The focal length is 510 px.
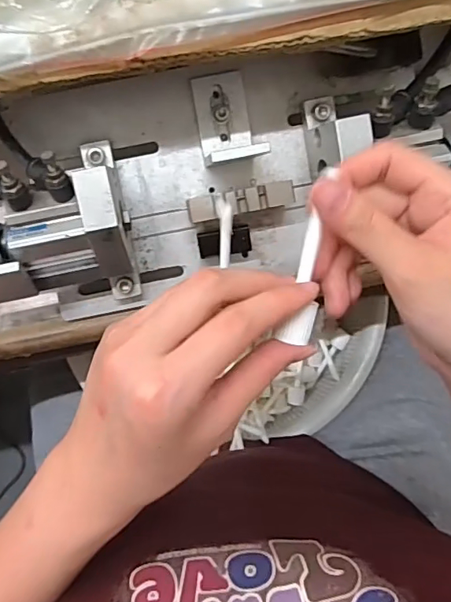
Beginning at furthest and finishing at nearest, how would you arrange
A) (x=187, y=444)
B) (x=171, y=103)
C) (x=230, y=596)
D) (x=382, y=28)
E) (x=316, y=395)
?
(x=316, y=395) → (x=171, y=103) → (x=382, y=28) → (x=230, y=596) → (x=187, y=444)

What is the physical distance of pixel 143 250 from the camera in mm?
361

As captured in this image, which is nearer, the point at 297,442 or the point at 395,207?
the point at 395,207

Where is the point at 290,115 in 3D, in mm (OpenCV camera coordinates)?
(46, -132, 352)

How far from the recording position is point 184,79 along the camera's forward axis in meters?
0.336

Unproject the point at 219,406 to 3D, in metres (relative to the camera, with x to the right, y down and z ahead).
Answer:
(-0.003, 0.045, 0.225)

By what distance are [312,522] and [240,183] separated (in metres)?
0.219

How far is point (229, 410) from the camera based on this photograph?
226 mm

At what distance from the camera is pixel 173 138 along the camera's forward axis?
0.347 meters

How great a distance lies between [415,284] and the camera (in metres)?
0.224

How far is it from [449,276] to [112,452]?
0.158 metres

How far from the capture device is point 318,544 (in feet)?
0.870

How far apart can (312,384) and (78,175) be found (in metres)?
0.410

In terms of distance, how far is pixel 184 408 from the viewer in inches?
7.78

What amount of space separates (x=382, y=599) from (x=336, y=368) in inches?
14.75

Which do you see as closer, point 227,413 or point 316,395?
point 227,413

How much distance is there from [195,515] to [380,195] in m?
0.213

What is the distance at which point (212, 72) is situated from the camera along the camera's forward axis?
337 millimetres

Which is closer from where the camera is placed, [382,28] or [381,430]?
[382,28]

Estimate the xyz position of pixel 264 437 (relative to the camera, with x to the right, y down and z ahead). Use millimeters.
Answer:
(37, 134, 529)

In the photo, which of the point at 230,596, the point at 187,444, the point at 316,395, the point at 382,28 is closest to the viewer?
the point at 187,444

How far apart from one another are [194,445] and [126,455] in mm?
29

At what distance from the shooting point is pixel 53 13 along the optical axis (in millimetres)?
228
